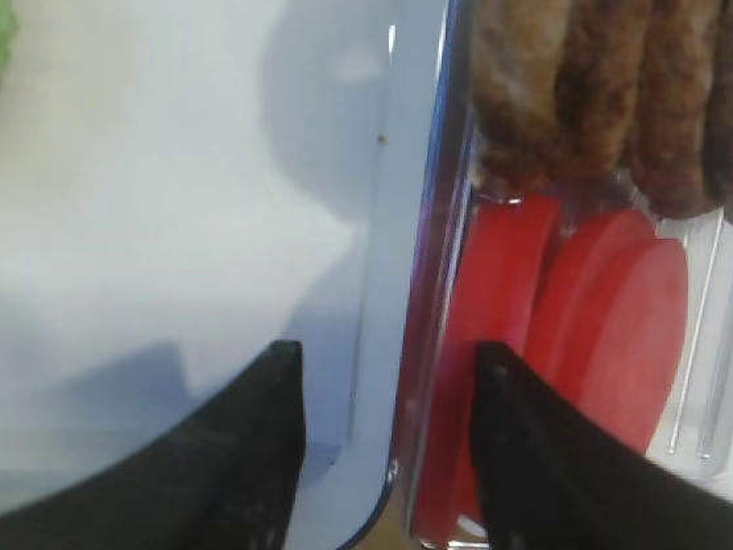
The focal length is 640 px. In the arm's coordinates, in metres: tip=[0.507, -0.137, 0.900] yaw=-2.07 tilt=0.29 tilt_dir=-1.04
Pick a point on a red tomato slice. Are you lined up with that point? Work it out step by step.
Red tomato slice: pixel (510, 236)
Going straight down, the gripper lands at: (355, 312)
Gap right in the picture ≈ 0.029 m
Gap up in the picture ≈ 0.027 m
Picture right, in the arm's axes = (cos(yaw), sin(yaw)) = (cos(-2.07), sin(-2.07)) = (-0.479, -0.878)
Picture up, in the arm's axes = (-sin(yaw), cos(yaw)) = (0.878, -0.479)
Move = gap right * picture right + gap up * picture up = 0.029 * (-0.479, -0.878) + 0.027 * (0.878, -0.479) = (0.010, -0.038) m
Target = tip + move = (0.507, -0.137) + (0.010, -0.038) = (0.517, -0.175) m
Distance to move = sqrt(0.010^2 + (-0.038)^2) = 0.039 m
Lined up (within 0.02 m)? 0.039 >= 0.02, so no
